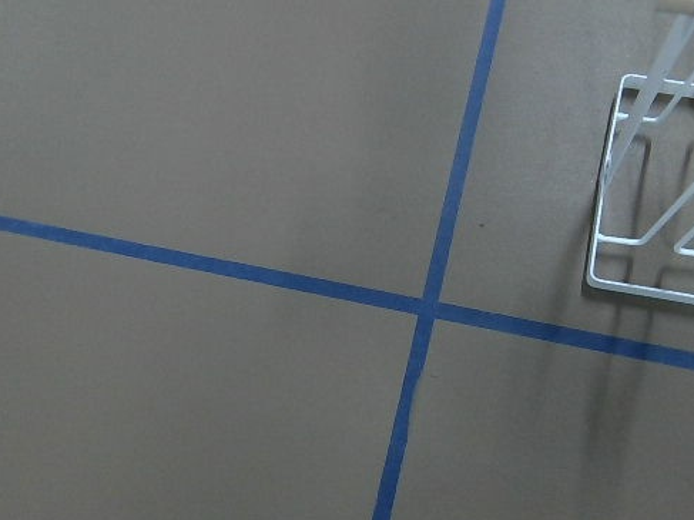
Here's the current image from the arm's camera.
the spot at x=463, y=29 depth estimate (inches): 17.0
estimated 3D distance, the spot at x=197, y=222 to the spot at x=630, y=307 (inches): 10.6
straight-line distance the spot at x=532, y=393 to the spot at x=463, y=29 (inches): 9.4
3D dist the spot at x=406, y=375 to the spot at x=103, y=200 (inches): 9.2
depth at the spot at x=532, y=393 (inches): 14.3
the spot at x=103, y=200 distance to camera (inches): 17.6
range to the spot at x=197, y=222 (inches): 16.9
